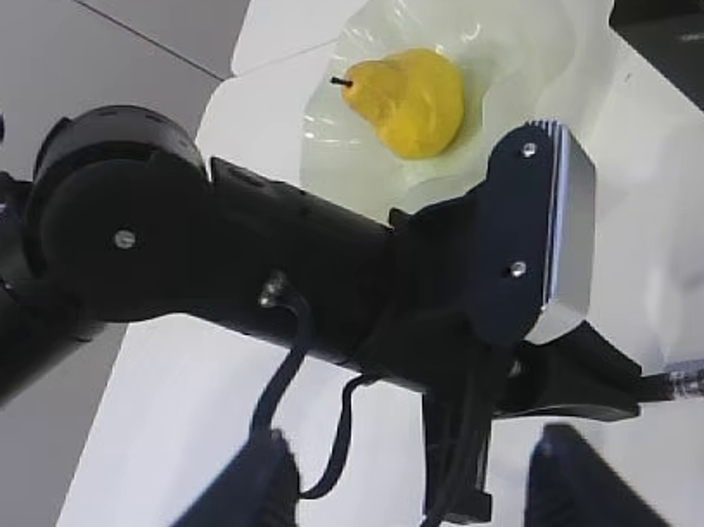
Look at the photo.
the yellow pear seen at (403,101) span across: 2.8 inches
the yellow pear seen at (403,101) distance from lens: 21.6 inches
